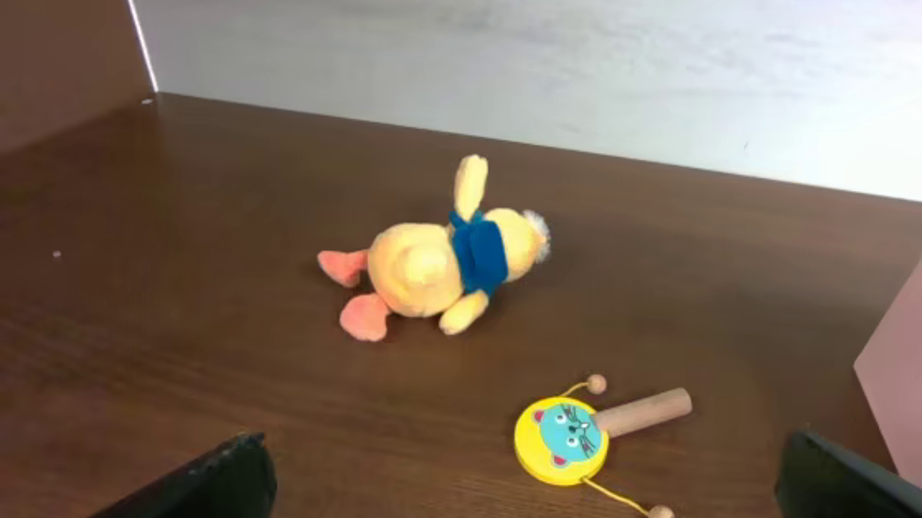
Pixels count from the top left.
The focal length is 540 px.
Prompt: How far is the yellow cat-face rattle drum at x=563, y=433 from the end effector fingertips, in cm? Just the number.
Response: 19.5

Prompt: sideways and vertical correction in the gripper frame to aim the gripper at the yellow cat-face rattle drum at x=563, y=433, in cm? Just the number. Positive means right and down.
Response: 1.8, 12.8

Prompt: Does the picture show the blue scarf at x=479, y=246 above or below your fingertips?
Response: above

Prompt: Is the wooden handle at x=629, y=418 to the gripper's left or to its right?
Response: right

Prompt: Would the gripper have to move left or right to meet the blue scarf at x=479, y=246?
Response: left

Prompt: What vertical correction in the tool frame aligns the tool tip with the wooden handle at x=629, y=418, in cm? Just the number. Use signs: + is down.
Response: 13.0

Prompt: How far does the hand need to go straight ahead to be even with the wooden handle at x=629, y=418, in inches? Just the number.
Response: 6.2

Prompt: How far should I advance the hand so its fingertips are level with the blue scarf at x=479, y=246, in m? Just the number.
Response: 0.248

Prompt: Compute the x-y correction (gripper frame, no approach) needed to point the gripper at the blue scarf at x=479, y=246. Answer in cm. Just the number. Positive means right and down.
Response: -3.2, 6.6

